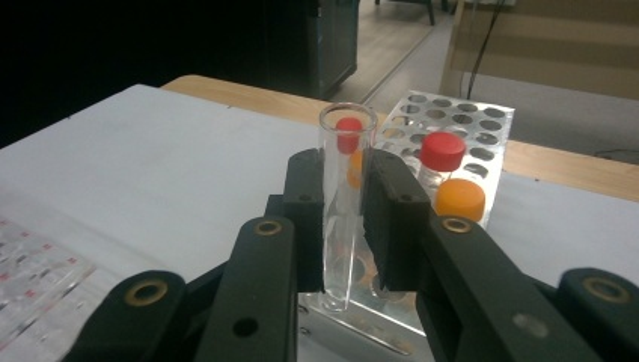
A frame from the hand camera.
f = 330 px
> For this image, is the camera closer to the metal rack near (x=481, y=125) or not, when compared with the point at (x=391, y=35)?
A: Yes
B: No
A
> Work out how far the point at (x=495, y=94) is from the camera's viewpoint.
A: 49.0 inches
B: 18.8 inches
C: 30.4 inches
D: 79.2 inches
D
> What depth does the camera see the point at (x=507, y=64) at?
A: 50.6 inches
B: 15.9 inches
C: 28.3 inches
A
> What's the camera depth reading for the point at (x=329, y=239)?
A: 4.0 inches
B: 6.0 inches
A
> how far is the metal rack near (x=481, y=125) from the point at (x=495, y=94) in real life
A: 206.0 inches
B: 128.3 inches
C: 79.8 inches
C
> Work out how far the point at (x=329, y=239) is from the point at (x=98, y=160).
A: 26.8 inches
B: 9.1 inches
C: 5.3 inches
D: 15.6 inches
D
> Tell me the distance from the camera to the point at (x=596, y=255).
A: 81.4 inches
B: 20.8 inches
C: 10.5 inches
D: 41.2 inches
C
